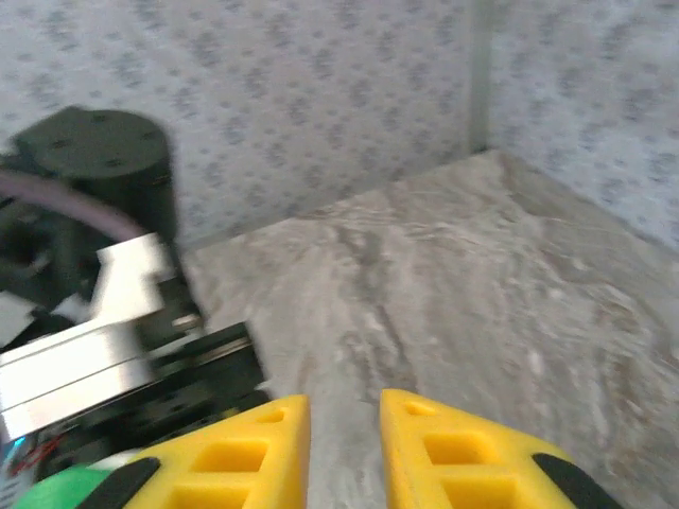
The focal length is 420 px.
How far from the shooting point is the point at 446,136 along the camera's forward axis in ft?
2.81

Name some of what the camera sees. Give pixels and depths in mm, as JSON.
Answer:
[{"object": "green cap", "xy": [42, 492], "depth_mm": 100}]

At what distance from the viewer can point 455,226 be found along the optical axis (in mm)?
662

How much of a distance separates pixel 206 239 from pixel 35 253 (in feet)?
1.85

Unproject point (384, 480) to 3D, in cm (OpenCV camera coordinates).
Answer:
(4.1, 21.5, 39.1)

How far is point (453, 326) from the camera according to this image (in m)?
0.52

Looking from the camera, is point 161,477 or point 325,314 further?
point 325,314

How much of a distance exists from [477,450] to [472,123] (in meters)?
0.87

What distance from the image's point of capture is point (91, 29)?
0.56 m

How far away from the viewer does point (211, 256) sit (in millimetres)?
712

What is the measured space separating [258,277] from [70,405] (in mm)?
520

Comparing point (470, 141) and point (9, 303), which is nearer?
point (9, 303)

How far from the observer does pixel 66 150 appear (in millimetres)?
187

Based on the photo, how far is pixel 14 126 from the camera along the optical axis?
590 millimetres

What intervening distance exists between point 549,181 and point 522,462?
745 millimetres

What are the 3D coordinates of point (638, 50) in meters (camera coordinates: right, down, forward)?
(0.367, -0.253, 0.507)

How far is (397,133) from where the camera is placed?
0.81 meters

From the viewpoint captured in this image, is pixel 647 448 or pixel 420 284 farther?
pixel 420 284
